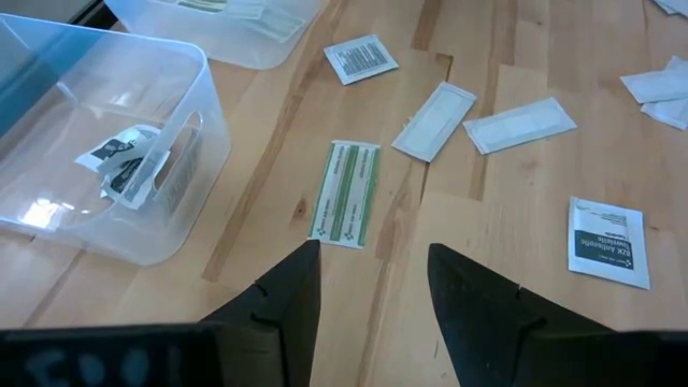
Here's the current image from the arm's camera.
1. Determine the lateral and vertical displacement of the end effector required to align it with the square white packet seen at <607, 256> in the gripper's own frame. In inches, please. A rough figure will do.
7 in to the right, 2 in down
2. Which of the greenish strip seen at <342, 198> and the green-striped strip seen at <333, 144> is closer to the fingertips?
the greenish strip
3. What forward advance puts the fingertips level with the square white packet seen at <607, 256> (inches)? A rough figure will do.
about 4 in
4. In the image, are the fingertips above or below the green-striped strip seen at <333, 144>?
below
